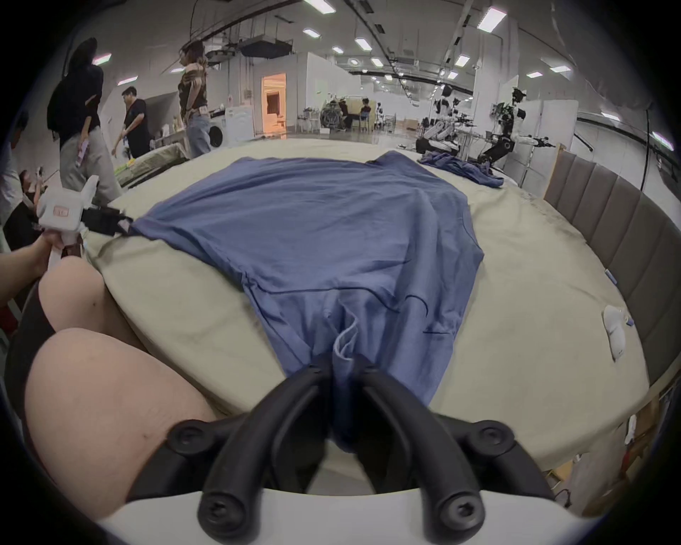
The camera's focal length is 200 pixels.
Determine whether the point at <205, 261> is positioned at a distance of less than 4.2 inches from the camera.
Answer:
no
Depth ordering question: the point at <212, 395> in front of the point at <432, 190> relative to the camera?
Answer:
yes
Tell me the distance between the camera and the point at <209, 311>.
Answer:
about 6.1 inches
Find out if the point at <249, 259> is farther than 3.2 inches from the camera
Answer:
yes
